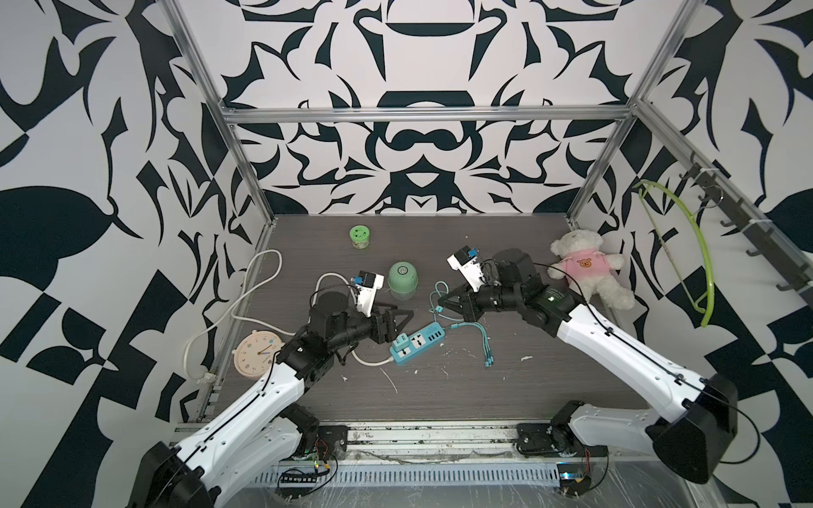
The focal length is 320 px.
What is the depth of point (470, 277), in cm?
65.7
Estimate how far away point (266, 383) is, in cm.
50.9
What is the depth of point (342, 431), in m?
0.768
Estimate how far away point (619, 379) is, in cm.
48.2
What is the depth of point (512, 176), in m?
1.144
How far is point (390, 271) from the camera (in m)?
0.946
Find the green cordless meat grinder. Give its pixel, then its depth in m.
(403, 280), 0.924 m
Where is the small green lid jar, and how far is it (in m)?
(359, 234), 1.098 m
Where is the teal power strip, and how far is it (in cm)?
(428, 335), 89.4 cm
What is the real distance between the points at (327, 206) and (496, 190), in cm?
63.9
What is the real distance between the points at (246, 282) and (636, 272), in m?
1.222
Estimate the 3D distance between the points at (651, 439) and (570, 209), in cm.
92.8
